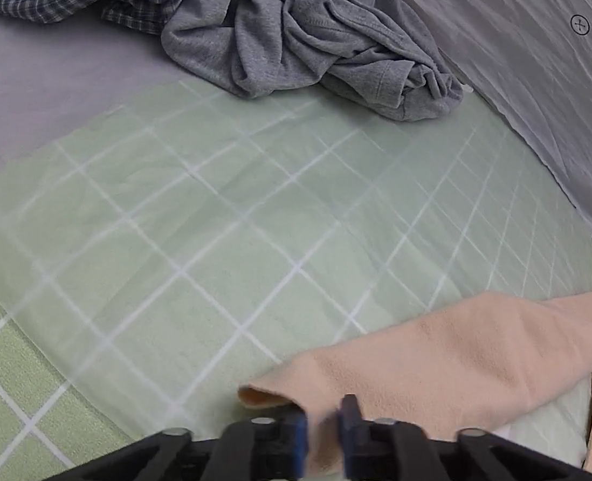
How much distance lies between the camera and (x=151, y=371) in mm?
149

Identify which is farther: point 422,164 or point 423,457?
point 422,164

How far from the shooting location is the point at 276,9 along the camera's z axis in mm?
260

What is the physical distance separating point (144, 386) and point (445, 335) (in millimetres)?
156

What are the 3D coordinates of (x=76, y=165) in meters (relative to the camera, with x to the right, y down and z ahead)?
(-0.111, -0.042, 0.180)

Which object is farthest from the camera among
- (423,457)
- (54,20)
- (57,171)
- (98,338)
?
(54,20)

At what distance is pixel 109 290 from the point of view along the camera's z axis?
0.158 meters

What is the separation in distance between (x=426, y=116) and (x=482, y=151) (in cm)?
10.0

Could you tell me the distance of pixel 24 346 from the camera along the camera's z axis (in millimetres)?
130

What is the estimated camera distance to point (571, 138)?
0.481 m

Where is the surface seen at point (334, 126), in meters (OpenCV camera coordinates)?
(0.027, -0.085, 0.289)

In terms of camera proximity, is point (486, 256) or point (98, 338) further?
point (486, 256)

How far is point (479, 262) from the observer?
0.293 meters

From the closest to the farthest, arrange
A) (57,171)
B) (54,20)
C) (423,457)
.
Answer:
(423,457)
(57,171)
(54,20)

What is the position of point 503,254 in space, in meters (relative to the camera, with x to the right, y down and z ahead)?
(0.181, 0.007, 0.318)

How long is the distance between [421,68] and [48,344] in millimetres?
307

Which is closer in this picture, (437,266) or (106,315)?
(106,315)

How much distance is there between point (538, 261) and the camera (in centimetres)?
35.1

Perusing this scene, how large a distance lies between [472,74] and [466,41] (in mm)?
51

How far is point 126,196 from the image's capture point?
184mm

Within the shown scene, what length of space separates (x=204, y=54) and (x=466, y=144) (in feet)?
0.918

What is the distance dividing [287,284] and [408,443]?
0.125 metres

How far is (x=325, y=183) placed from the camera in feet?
0.827
